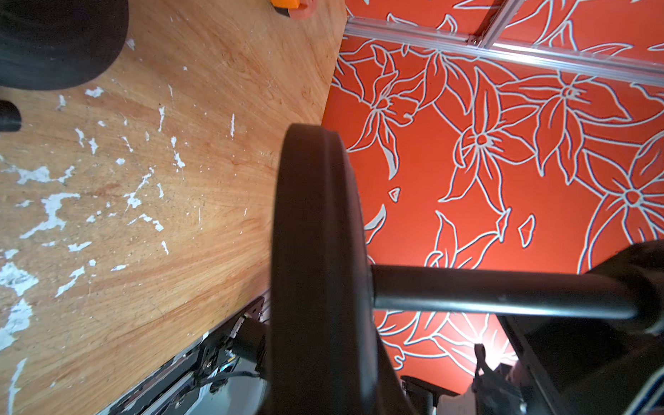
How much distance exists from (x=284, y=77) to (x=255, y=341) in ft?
1.457

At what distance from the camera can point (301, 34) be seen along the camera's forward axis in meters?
0.436

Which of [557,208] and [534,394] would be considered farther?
[557,208]

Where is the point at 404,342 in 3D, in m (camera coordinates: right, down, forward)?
(0.217, 0.374, 0.725)

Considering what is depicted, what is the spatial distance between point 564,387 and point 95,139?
32.4 centimetres

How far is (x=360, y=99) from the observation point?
74.4cm

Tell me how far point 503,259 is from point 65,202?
839 millimetres

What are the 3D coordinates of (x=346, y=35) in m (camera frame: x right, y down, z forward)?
(0.046, -0.514, 0.748)

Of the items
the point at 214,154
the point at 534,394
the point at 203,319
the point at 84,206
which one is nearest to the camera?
the point at 534,394

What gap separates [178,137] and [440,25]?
2.432 ft

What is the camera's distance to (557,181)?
642 mm

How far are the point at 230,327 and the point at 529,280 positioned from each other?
0.470 meters

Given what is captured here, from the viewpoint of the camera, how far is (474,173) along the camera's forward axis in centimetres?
68.1

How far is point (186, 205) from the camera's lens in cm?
27.7

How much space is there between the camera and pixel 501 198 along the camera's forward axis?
668 millimetres

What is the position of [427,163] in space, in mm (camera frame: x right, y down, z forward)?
(285, -123, 705)

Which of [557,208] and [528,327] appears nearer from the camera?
[528,327]

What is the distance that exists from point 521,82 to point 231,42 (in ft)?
2.521

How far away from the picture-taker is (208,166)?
11.54 inches

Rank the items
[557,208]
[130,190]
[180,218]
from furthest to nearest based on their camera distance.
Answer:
1. [557,208]
2. [180,218]
3. [130,190]

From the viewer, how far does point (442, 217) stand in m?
0.697

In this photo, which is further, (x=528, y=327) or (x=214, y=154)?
(x=214, y=154)

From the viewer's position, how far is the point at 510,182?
664 mm
